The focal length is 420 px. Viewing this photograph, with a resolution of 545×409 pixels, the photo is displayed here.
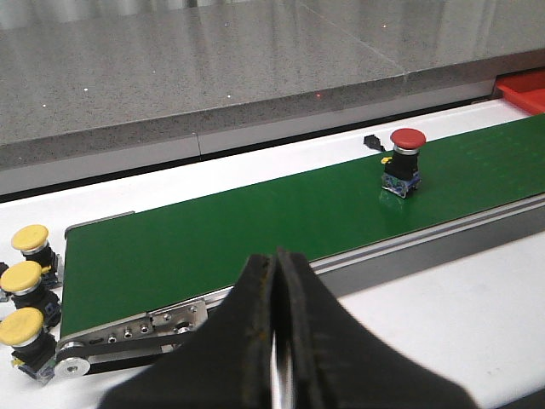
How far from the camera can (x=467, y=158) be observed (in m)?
0.568

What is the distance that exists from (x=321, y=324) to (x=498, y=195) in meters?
0.504

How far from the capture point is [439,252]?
49.3cm

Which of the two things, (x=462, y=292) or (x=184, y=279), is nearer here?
(x=184, y=279)

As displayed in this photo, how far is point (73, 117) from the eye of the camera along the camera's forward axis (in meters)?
0.654

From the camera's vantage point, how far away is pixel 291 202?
504 mm

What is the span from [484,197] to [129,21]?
92.6 centimetres

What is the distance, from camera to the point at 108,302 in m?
0.398

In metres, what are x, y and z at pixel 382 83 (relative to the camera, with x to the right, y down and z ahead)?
(0.190, -0.179, 0.731)

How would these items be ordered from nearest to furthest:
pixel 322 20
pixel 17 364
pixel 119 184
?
pixel 17 364 < pixel 119 184 < pixel 322 20

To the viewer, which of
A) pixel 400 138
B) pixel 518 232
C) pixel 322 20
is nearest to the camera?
pixel 400 138

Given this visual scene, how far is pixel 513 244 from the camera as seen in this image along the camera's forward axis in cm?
53.5

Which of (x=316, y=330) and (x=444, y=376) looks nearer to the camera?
(x=316, y=330)

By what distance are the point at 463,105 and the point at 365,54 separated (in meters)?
0.221

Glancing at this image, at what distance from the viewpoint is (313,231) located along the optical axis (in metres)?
0.462

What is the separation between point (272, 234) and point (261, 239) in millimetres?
14

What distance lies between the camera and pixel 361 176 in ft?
1.761

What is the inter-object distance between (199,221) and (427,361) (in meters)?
0.278

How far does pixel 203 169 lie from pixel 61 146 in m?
0.212

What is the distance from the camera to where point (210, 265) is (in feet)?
1.414

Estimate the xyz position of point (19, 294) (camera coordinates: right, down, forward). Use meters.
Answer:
(-0.250, 0.105, 0.418)

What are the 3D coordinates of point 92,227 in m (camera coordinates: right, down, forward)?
(-0.207, 0.046, 0.483)

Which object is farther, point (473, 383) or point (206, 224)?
point (206, 224)
